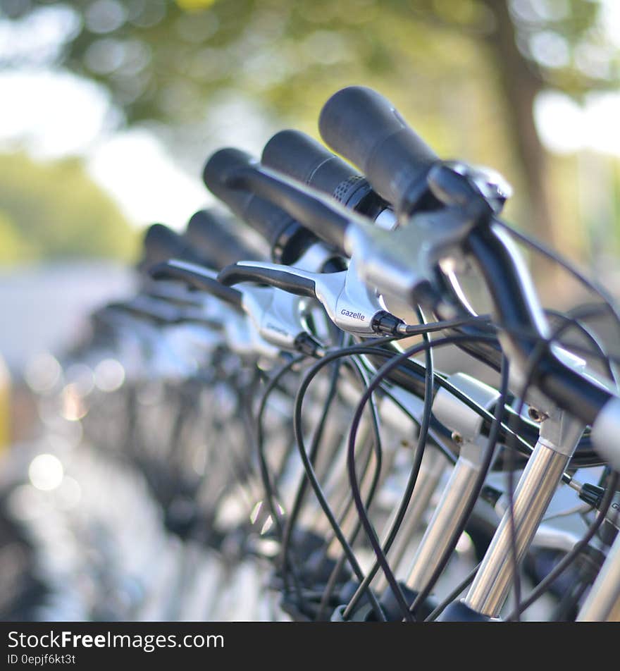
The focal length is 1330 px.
distance from camera to pixel <420, 278> in cm?
Answer: 77.1 centimeters
Which one is deeper in the image, the black handlebar grip at <321, 170> or pixel <417, 280>?
Answer: the black handlebar grip at <321, 170>
If I drew a straight line from the black handlebar grip at <321, 170> to pixel <371, 208>, how long would it be in cm?
Answer: 6.2 centimeters
